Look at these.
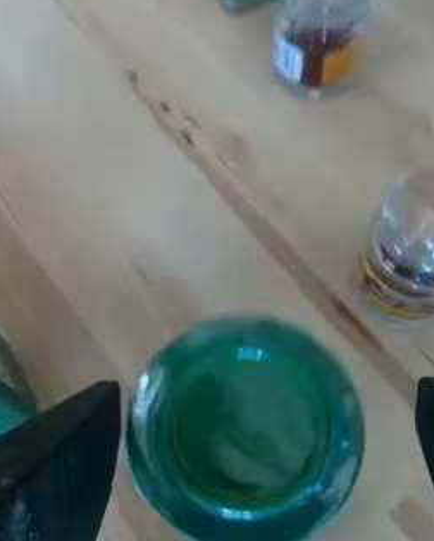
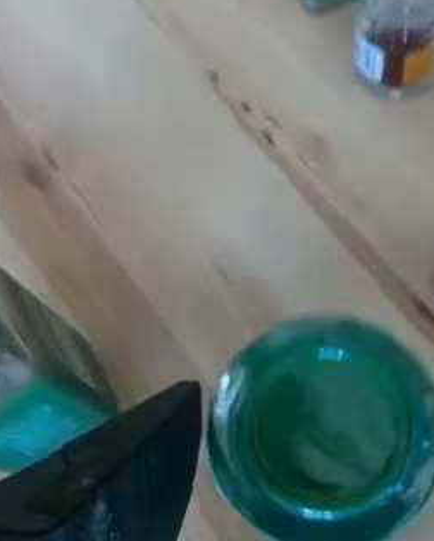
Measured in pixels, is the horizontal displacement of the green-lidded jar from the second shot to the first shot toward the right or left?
left
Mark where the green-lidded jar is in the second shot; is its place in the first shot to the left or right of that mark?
left
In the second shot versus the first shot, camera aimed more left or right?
left
